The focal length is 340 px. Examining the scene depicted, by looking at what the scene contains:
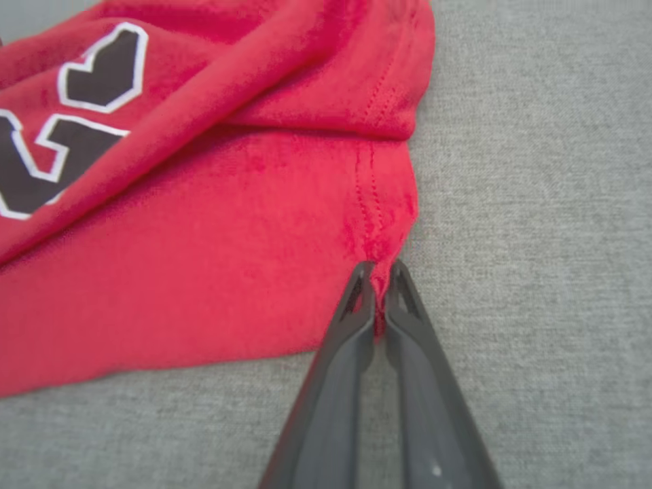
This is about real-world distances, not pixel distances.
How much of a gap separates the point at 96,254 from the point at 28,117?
0.218 feet

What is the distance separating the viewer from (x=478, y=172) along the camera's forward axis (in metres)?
0.111

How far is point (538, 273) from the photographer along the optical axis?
9.3 cm

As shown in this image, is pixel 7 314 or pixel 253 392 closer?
pixel 253 392

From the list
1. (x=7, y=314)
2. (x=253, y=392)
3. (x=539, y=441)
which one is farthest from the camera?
(x=7, y=314)

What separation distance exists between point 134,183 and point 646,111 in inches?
7.58

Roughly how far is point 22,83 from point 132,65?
44 mm

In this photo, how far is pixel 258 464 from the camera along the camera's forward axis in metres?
0.090

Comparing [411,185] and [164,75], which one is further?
[164,75]

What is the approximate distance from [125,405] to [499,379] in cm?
10.8

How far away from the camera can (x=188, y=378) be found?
103 mm

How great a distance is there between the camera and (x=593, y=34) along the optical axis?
0.433ft

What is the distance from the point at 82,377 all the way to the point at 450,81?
0.168 metres

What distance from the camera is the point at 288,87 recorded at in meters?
0.123

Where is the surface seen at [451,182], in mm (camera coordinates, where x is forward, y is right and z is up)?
(112, 44, 22)

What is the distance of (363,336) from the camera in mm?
75

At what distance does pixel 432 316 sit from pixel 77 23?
20.1 cm

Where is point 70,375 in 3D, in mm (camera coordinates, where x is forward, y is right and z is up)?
(109, -78, -40)

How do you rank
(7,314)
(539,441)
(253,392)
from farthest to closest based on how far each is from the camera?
(7,314) > (253,392) > (539,441)

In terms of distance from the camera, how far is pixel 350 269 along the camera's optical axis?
101 mm

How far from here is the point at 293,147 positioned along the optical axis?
0.122 metres

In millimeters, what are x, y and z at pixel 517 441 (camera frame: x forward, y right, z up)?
(78, 48, -50)

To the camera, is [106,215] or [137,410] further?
[106,215]
